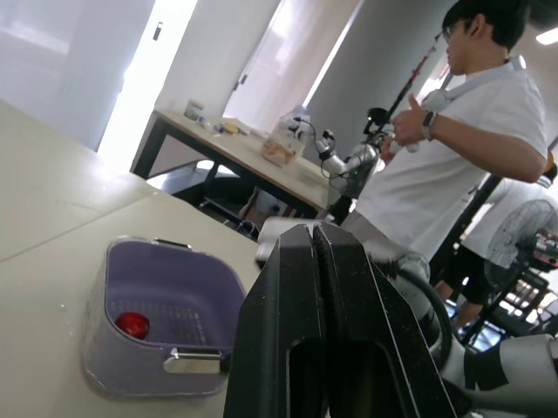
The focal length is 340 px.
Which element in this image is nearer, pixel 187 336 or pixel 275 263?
pixel 275 263

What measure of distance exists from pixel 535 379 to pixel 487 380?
0.038 metres

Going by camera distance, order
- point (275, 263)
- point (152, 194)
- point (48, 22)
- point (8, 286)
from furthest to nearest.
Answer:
point (48, 22)
point (152, 194)
point (8, 286)
point (275, 263)

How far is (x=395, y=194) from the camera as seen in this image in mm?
1026

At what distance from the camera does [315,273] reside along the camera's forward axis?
0.229 feet

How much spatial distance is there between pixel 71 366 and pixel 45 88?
3.092ft

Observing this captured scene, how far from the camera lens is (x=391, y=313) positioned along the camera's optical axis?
6.3cm

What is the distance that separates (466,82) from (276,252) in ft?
3.555

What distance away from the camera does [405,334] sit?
60 millimetres

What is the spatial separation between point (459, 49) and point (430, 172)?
360 mm

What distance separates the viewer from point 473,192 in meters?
0.992

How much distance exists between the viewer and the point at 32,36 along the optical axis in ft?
2.740

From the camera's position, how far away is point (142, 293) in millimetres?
383

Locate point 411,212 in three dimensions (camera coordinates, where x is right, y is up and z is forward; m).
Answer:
(0.387, -0.014, 1.011)

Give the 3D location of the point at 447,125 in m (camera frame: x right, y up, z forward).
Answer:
(0.417, 0.206, 0.848)

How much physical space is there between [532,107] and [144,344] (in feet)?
3.351

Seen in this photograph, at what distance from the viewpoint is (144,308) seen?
36.9cm

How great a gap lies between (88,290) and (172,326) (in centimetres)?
9.8

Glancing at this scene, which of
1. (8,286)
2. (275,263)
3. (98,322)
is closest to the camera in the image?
(275,263)

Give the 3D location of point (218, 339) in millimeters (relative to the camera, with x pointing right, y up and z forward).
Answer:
(-68, -144, 375)

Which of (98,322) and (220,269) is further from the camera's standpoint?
(220,269)

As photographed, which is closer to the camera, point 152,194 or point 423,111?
point 152,194

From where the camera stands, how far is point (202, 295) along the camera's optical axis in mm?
417
